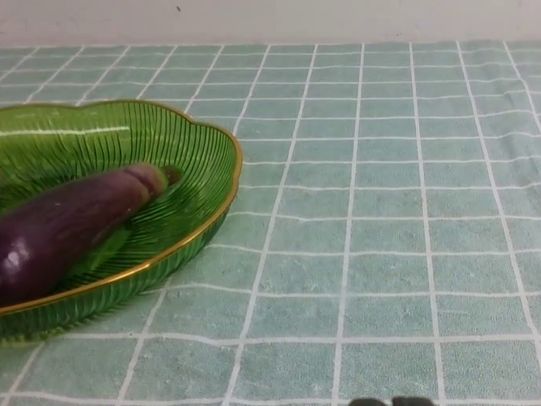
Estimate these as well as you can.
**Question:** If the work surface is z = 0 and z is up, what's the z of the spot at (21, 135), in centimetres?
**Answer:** 2.5

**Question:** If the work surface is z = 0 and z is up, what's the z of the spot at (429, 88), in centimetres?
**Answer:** 0.0

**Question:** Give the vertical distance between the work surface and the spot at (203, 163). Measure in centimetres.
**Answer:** 1.6

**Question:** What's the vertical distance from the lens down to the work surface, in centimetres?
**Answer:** 23.1

